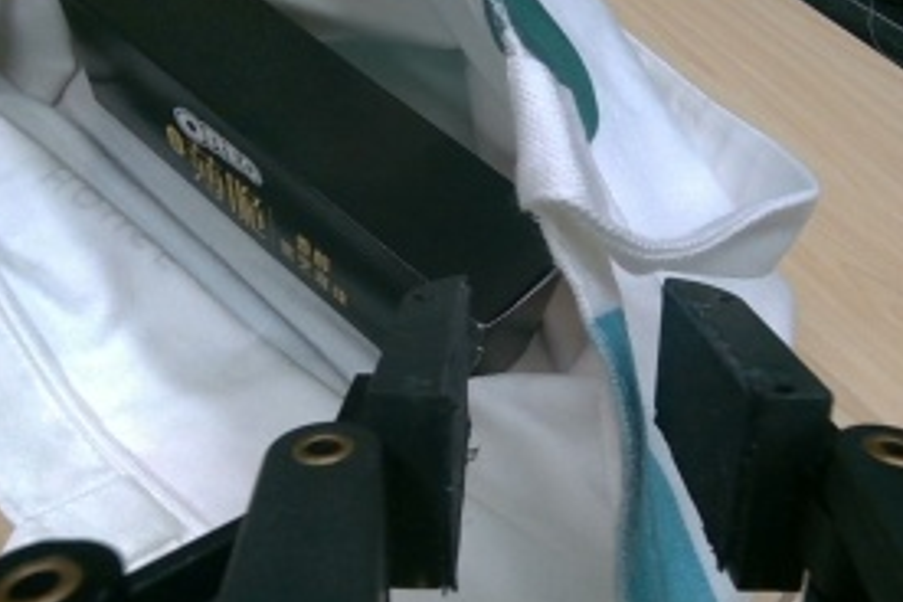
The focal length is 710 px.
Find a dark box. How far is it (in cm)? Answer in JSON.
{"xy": [358, 191], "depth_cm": 20.4}
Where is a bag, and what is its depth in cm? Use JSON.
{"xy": [116, 348], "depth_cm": 20.5}
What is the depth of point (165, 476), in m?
0.18
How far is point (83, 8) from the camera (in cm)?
22.7
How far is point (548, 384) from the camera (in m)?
0.21
